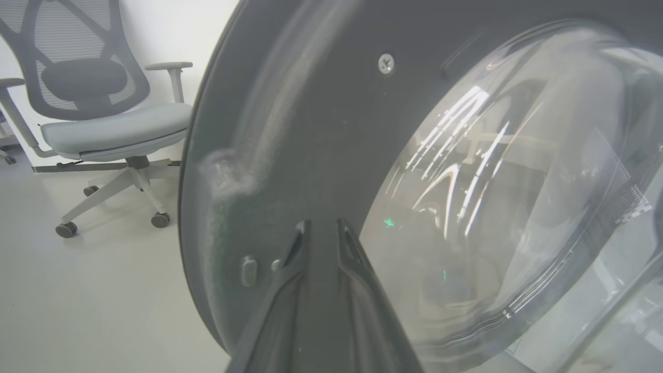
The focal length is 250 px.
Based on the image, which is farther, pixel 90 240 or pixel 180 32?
pixel 180 32

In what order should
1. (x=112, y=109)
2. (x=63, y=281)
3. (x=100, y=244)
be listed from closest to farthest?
(x=63, y=281) → (x=100, y=244) → (x=112, y=109)

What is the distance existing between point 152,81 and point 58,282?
0.954 metres

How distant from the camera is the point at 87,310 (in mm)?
752

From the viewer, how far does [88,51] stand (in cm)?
105.8

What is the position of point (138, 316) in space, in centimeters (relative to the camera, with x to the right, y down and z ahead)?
(-57.2, 40.7, 74.4)

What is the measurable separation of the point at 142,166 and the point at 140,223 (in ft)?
0.798

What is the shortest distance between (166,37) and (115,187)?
73.3 cm

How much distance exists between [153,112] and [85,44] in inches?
18.92

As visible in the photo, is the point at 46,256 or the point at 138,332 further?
the point at 46,256

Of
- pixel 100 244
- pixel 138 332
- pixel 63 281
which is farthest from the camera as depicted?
pixel 100 244

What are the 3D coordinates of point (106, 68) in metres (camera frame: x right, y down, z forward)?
(-1.008, -0.503, 1.113)

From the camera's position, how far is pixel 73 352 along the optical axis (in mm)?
648

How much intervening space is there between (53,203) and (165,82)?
0.803 m

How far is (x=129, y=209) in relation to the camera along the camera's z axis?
1.159 m

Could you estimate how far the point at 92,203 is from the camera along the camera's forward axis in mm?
1018

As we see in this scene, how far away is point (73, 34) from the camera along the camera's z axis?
101.1 cm

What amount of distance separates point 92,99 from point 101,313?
0.901m

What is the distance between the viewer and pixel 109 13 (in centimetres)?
108.7

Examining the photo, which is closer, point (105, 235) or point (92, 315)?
point (92, 315)

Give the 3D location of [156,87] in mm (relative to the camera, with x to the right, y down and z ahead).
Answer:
(-883, -473, 1282)

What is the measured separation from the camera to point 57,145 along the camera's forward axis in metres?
0.802

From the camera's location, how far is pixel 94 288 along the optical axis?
0.812 metres
